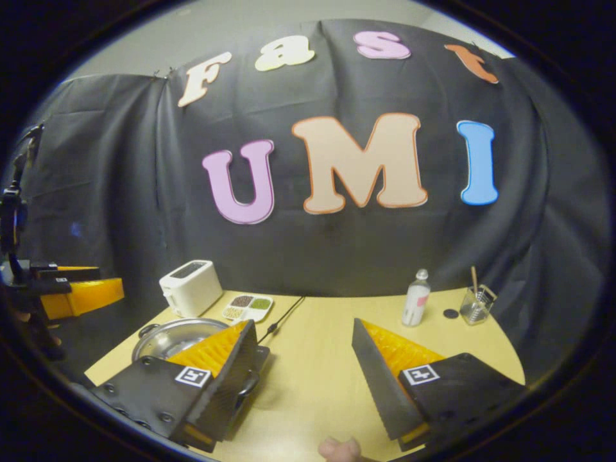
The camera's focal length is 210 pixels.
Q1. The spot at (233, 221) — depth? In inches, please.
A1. 26.4 inches from the camera.

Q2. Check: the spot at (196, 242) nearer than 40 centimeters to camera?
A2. no

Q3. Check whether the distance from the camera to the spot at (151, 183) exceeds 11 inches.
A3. yes

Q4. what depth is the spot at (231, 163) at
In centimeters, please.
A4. About 60.8 centimeters.

